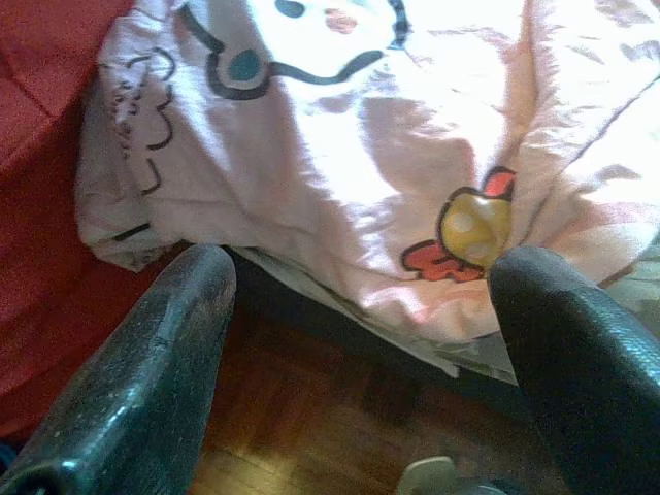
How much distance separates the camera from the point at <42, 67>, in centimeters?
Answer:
Around 31.5 cm.
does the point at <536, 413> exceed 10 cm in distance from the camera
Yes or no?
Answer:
no
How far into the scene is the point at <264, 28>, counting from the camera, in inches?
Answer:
Roughly 10.9 in from the viewpoint.
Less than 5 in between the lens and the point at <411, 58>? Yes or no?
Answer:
no
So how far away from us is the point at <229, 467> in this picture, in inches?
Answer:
The depth is 22.4 in.
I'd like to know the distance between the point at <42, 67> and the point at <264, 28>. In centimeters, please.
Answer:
17.8 cm or so.
